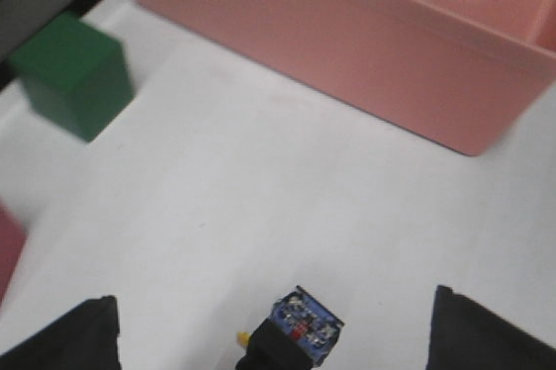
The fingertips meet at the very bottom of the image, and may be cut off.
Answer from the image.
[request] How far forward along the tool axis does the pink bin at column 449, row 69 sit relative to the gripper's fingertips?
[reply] around 0.186 m
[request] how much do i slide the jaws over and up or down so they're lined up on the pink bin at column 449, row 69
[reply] 0.101 m to the right and 0.053 m up
